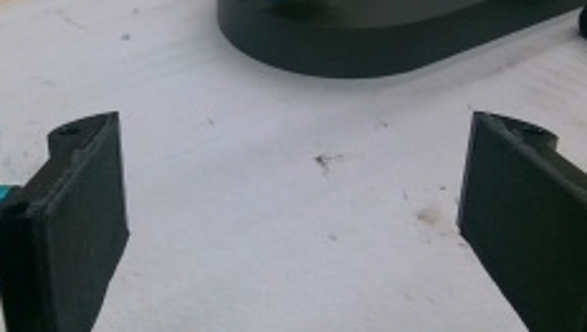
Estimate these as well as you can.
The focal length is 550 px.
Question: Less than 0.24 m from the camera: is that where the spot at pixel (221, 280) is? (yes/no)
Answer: Yes

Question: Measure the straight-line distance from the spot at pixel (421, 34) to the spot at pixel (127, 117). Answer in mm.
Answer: About 155 mm

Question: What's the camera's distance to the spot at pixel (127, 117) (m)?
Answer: About 0.254 m

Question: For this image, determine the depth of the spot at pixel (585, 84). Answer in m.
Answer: About 0.292 m

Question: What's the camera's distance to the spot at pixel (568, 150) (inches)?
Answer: About 9.9 in

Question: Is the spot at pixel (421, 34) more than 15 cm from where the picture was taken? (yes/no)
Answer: Yes

